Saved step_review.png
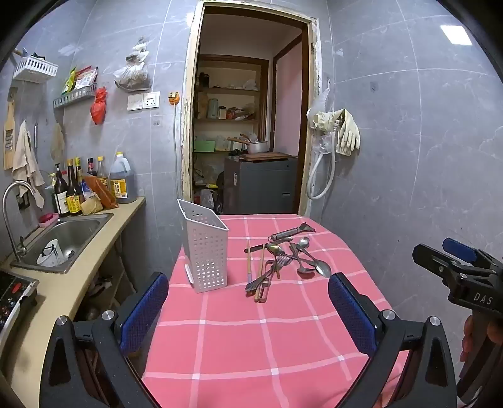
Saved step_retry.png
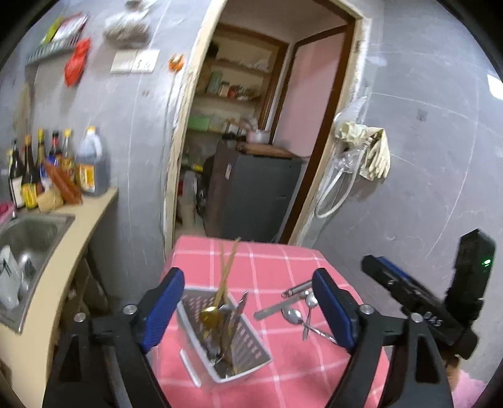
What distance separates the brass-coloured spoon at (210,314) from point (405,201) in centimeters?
79.7 centimetres

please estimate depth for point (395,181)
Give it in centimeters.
63.3 centimetres

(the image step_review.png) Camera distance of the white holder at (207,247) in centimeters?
33.1 centimetres

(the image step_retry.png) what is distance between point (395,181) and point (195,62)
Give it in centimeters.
91.0 centimetres

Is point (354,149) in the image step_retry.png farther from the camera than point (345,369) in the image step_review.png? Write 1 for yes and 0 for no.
1

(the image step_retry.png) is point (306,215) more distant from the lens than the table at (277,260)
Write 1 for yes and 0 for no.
1

